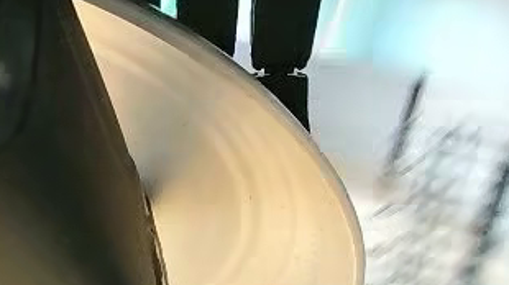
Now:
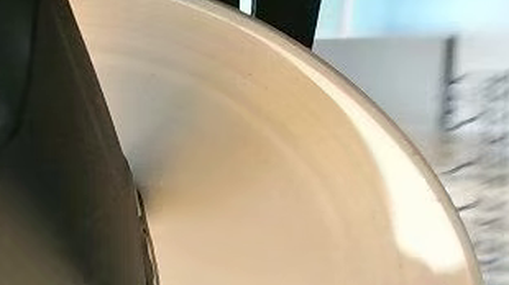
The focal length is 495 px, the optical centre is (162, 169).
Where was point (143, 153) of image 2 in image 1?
hidden
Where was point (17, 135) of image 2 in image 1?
on the gripper
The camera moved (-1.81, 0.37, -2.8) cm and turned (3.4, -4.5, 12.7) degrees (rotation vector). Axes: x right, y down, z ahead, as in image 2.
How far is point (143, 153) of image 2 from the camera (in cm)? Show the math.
In image 1: hidden, so can't triangulate
Estimated depth: about 13.9 cm
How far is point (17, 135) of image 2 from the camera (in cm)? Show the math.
In image 1: it moves with the camera, so can't triangulate
Estimated depth: about 6.1 cm
